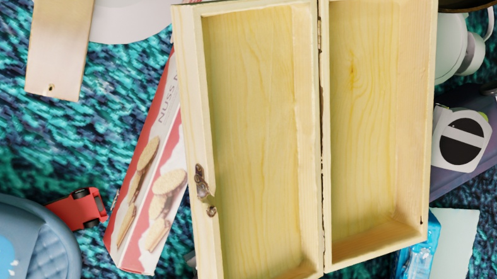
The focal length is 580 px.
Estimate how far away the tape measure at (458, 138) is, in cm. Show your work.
Edges: (461, 107), (461, 172)
Actual size ≈ 6.5 cm
Size in the image = 172 - 107 = 65 px
Depth = focal length · actual size / size in the image = 580 · 6.5 / 65 = 58.0 cm
